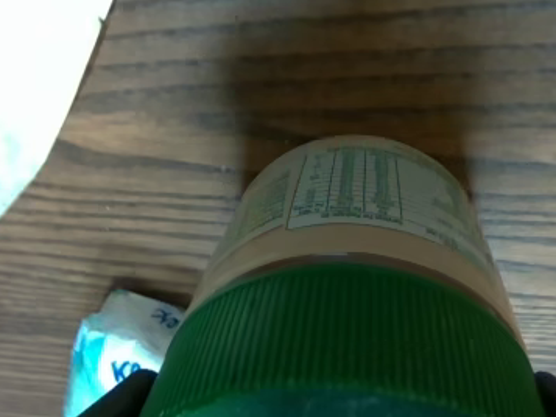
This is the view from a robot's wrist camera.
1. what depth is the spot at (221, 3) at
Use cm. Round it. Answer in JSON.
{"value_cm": 12}
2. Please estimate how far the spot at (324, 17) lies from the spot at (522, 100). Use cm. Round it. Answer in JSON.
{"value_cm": 5}
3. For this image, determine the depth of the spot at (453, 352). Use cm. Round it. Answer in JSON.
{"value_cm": 6}
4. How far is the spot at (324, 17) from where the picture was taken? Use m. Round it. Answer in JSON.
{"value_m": 0.12}
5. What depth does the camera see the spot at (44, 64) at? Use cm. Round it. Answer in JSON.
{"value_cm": 13}
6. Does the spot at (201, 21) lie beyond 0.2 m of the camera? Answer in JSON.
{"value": false}
